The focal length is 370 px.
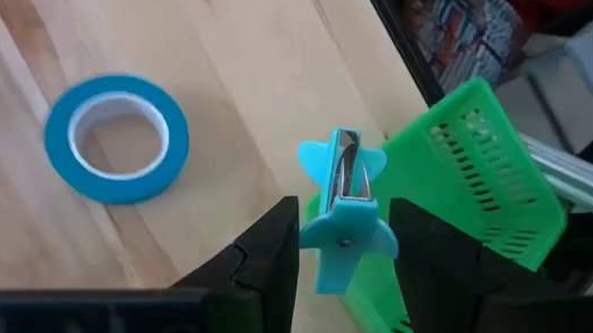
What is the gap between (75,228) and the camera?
7.55 inches

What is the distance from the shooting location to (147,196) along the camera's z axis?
7.55 inches

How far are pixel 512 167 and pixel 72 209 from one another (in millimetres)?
264

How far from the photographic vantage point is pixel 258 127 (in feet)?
0.78

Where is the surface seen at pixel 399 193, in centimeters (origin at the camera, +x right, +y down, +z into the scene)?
(7.4, 1.9, 26.4)

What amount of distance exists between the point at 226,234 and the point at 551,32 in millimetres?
743

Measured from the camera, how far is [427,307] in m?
0.08

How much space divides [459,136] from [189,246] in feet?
0.63

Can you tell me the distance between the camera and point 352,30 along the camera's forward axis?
0.922 ft

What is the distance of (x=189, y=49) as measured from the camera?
0.23 meters

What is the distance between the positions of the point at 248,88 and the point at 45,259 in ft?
0.47

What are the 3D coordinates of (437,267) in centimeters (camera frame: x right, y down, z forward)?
(2.8, 2.0, 7.3)

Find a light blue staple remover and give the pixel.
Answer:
(339,205)

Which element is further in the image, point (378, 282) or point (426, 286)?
point (378, 282)

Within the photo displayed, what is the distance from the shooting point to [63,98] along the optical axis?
7.15 inches

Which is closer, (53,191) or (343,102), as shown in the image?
(53,191)

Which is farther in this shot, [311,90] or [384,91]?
[384,91]

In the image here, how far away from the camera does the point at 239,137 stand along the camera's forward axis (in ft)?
0.76
